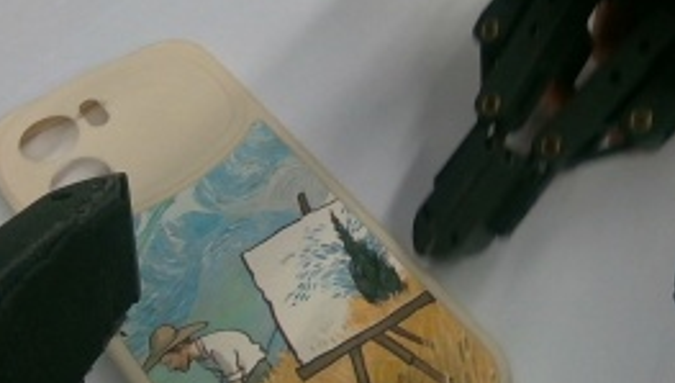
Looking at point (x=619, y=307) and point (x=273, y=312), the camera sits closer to point (x=273, y=312).
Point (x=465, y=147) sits 17cm from the camera.
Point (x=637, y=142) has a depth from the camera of 14cm.
